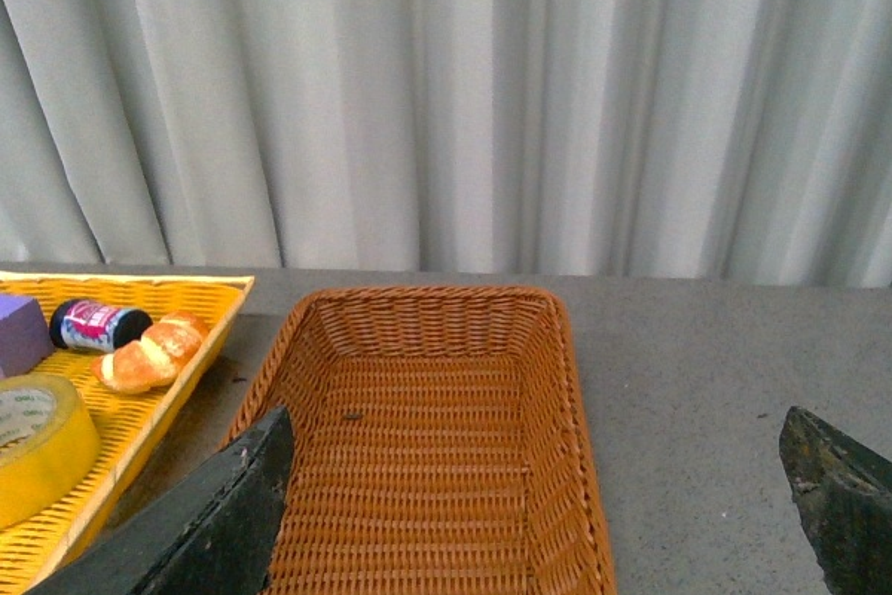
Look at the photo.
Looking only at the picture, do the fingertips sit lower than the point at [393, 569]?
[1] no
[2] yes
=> 1
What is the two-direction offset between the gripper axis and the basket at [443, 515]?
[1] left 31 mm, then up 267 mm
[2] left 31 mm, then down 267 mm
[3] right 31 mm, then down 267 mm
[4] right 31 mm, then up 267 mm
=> 2
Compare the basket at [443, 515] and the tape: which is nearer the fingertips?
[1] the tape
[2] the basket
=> 2
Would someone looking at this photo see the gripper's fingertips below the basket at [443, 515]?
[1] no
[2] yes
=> 1
